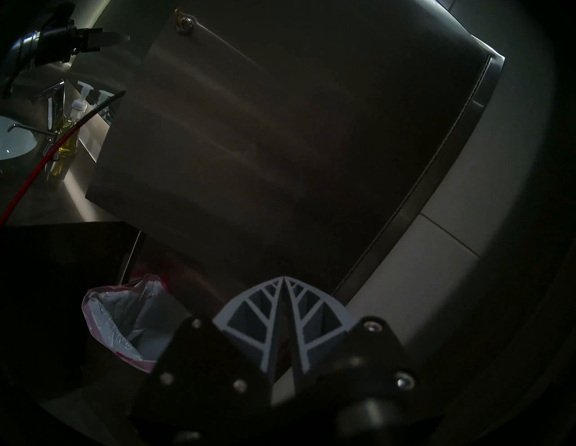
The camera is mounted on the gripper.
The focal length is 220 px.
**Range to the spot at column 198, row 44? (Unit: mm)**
Estimated at 220 millimeters.

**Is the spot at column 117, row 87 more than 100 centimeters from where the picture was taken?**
No

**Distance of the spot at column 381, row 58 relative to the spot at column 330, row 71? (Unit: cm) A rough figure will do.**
Around 7 centimeters, point to point.

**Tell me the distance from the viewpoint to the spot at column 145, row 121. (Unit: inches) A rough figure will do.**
Somewhere near 10 inches.

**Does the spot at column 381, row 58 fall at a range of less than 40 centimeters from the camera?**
Yes

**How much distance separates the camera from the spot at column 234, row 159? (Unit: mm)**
Maybe 270 millimeters.

